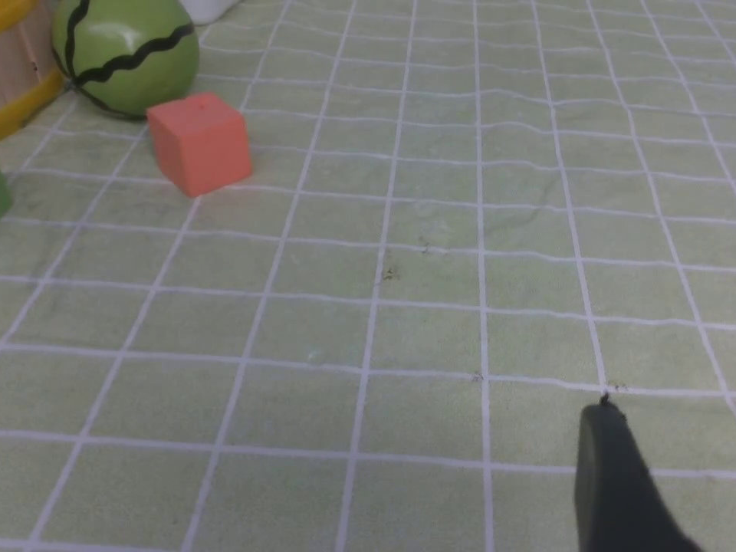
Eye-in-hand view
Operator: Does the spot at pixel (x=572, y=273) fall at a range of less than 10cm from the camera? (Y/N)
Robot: N
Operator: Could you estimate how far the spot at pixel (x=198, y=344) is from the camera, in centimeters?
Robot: about 27.8cm
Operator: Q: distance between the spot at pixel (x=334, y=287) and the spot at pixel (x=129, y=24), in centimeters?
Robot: about 17.7cm
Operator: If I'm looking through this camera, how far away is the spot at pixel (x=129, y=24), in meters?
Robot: about 0.361m
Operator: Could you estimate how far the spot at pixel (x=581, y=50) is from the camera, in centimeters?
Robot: about 48.0cm
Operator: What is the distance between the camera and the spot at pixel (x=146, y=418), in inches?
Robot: about 9.9in
